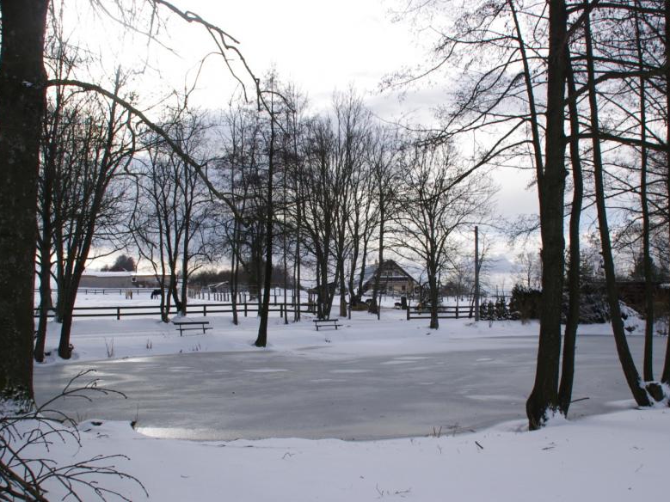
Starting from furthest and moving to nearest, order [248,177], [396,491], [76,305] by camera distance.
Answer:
[76,305], [248,177], [396,491]

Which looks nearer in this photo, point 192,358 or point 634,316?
point 192,358

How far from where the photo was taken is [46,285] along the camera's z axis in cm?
1882

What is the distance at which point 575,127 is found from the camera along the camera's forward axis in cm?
858

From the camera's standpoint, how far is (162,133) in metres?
5.05

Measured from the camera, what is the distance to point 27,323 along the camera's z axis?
5037 mm

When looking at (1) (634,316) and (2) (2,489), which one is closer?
(2) (2,489)

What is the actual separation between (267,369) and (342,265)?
22.4m

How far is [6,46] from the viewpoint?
4.95 m

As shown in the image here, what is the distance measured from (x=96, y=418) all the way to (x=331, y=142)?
32351mm

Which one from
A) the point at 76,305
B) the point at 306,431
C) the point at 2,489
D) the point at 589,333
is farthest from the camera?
the point at 76,305

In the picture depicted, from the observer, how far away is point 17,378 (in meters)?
4.92

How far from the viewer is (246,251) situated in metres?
35.2

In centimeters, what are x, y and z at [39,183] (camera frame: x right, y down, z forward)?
(-1036, -238, 1945)

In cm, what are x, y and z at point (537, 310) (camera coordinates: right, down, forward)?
(1407, 414, 3667)

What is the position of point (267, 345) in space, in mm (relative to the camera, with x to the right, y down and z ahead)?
(-2896, 4043, 23268)

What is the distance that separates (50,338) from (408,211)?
1940cm

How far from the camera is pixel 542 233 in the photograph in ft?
25.2

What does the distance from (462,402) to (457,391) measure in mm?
1424

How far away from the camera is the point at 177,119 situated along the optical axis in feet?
19.6

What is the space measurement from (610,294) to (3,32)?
31.5 ft

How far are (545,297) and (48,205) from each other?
1542 centimetres

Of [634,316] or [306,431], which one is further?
[634,316]
